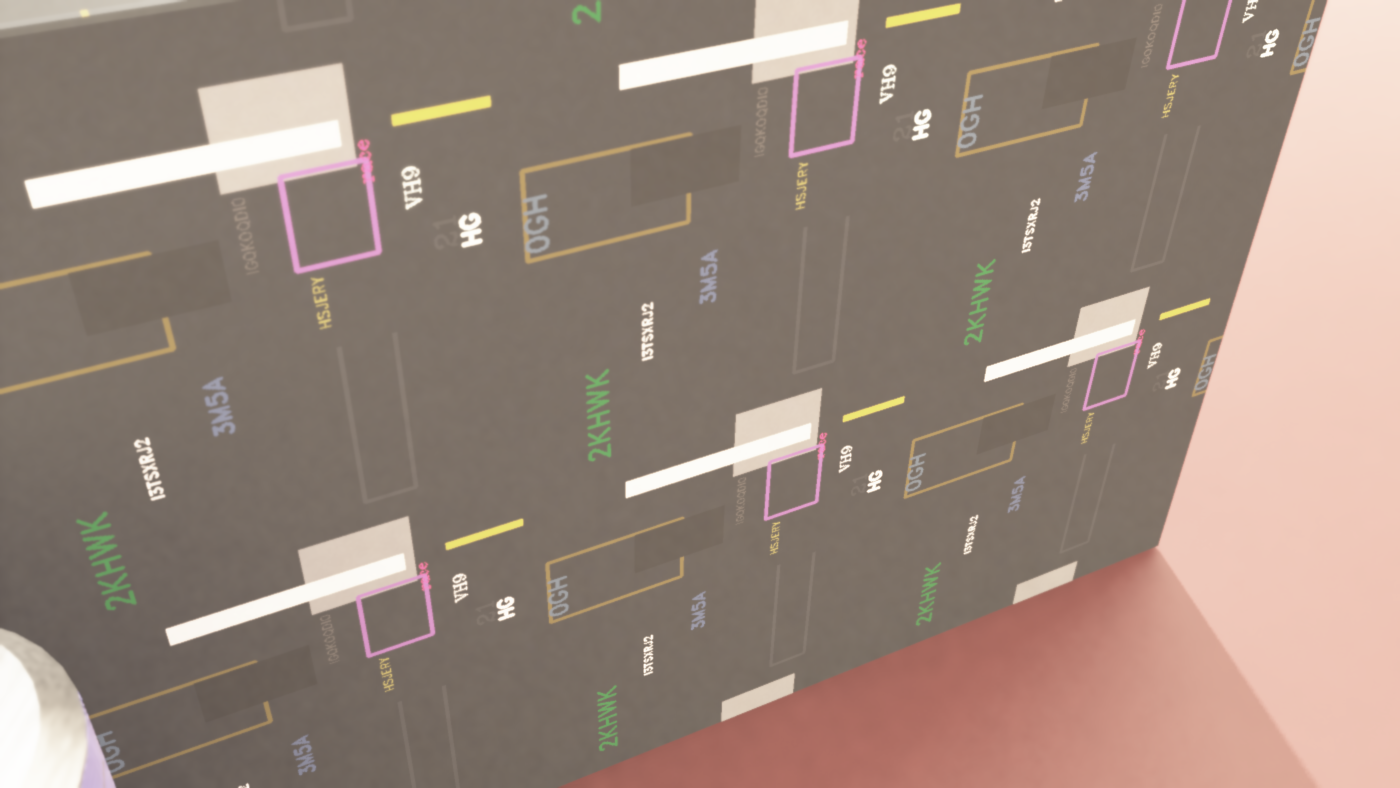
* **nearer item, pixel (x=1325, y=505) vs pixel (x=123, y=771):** pixel (x=123, y=771)
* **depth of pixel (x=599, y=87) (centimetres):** 21.2
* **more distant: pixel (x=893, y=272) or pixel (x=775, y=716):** pixel (x=775, y=716)
